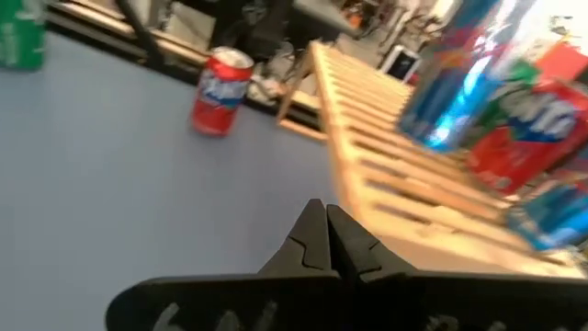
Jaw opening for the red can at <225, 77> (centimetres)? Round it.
6 centimetres.

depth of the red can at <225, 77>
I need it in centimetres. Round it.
40 centimetres.

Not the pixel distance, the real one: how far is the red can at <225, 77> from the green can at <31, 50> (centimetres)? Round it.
25 centimetres.

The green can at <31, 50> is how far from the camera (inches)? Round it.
15 inches.

